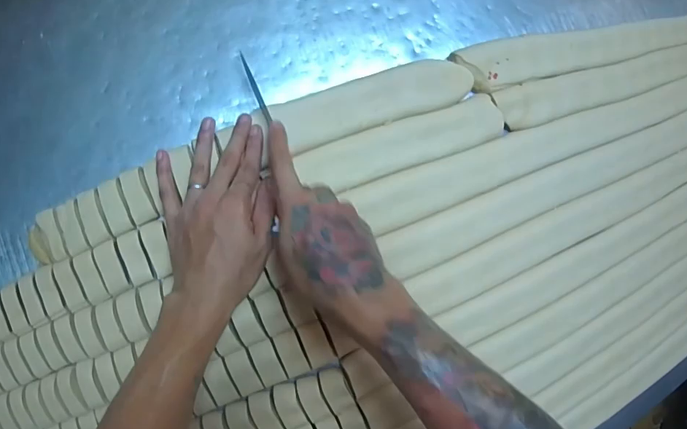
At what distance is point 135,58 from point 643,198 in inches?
26.03

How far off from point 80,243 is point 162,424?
0.210 meters

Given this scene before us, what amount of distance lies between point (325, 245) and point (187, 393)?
165mm

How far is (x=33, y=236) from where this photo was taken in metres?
0.392

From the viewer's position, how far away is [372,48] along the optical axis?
1.602ft

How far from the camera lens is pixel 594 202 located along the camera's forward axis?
501 mm

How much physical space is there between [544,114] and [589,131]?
0.071 meters

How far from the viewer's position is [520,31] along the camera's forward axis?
0.517m

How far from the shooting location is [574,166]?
0.498 metres

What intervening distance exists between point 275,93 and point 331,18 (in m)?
0.113

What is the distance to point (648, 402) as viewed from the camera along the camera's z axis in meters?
0.515

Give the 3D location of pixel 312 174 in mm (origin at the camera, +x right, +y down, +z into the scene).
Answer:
(-31, -41, 450)

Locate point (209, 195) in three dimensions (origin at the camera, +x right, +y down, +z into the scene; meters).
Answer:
(-0.121, -0.019, 0.394)

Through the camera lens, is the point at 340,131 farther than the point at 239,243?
Yes

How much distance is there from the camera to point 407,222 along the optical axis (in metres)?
0.467

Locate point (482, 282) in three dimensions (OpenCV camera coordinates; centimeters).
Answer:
(15.4, 7.3, 47.6)

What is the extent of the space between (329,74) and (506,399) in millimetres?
368

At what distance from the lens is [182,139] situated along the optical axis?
0.452 m

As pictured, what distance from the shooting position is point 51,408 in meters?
0.376
